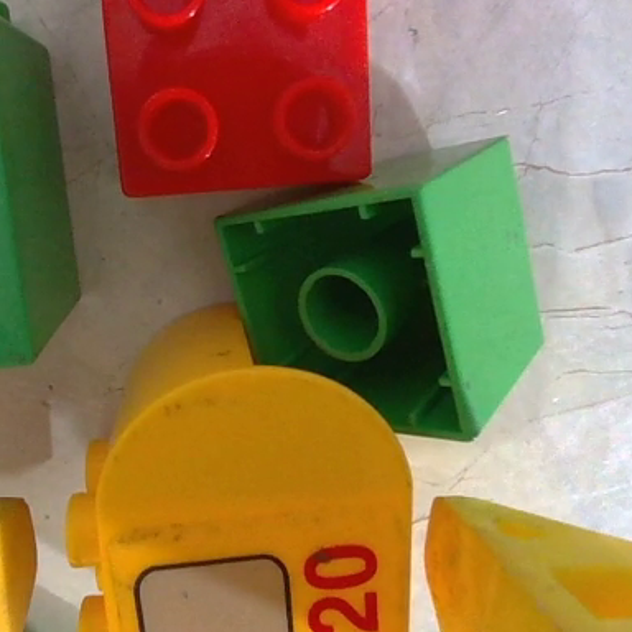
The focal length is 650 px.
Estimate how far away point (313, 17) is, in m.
0.073
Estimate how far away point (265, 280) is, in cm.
8.8
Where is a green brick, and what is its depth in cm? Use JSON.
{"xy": [389, 285], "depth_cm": 8.0}
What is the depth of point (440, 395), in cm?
8.2
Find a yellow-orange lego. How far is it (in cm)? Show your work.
Position in the image: (239, 520)
Edges: (79, 493), (410, 493)
Size in pixels = 410 - 79 = 331 px
Physical size: about 4.0 cm
Distance = focal length * physical size / size in pixels = 650 * 4.0 / 331 = 7.9 cm
